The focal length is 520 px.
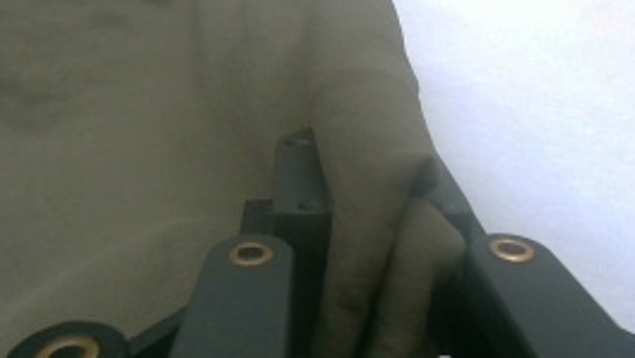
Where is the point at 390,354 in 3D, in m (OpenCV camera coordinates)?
(0.011, 0.027, 0.081)

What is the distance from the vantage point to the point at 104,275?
13.7cm

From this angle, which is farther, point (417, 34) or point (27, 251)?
point (417, 34)

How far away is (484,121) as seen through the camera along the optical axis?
0.188 metres

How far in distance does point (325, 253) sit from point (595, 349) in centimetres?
4.0

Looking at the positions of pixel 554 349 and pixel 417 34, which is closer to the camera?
pixel 554 349

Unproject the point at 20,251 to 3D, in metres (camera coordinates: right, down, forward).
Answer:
(-0.087, 0.021, 0.151)

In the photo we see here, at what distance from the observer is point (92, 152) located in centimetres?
17.6

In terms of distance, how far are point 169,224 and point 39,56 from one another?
0.328 feet

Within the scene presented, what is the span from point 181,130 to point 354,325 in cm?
11.4

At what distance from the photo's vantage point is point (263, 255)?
0.074 metres

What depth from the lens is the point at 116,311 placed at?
128 millimetres

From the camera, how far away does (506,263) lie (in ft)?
0.237

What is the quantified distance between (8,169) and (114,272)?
0.067 metres

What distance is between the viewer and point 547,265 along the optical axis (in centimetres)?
7.1

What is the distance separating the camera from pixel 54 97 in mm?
191

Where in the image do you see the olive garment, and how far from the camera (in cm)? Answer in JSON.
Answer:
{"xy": [102, 130], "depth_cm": 18.1}
